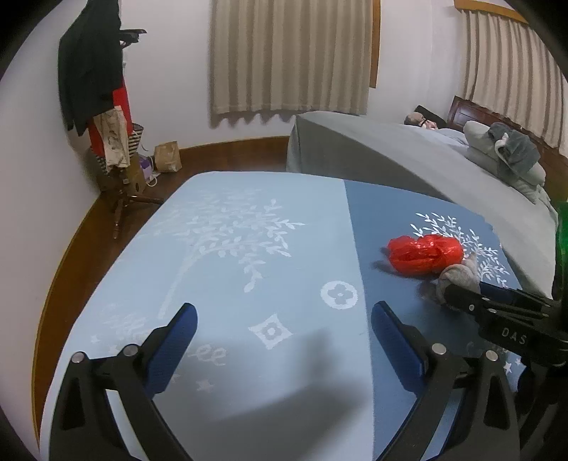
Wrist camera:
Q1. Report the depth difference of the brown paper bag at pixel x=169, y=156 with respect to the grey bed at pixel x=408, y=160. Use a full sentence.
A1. The depth of the brown paper bag at pixel x=169, y=156 exceeds that of the grey bed at pixel x=408, y=160 by 81.9 centimeters.

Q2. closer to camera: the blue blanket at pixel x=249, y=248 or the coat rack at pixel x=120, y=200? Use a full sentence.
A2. Of the blue blanket at pixel x=249, y=248 and the coat rack at pixel x=120, y=200, the lower depth value goes to the blue blanket.

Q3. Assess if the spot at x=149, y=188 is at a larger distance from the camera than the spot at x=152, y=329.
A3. yes

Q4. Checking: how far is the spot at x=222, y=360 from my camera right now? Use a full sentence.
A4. The depth of the spot at x=222, y=360 is 13.8 centimeters.

